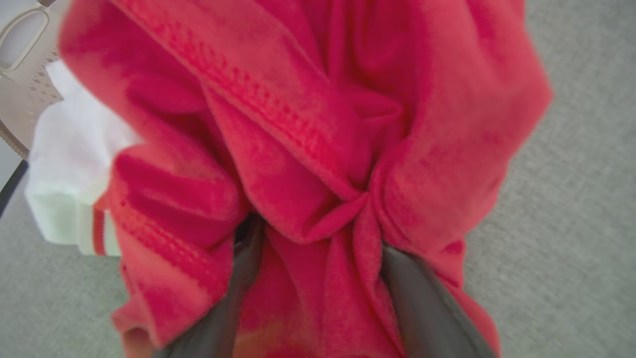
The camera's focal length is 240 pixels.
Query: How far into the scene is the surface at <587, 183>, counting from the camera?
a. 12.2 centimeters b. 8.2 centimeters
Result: b
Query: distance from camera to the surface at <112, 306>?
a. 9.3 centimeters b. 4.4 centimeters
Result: a
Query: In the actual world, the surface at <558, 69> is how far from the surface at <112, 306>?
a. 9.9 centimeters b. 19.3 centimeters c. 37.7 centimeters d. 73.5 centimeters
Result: b
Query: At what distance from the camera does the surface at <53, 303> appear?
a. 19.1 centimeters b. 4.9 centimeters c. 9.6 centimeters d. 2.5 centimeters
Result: c
